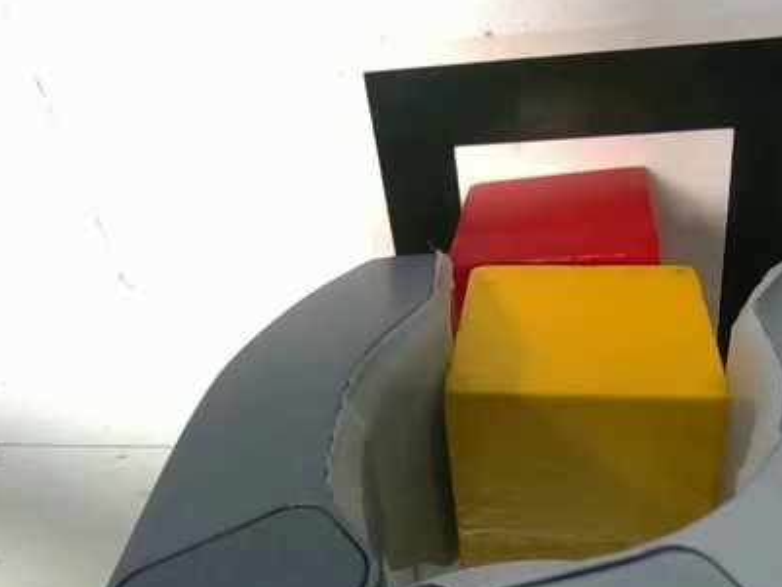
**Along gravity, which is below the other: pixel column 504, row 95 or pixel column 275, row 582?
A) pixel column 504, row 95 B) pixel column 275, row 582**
A

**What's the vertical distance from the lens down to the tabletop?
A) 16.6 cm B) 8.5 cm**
A

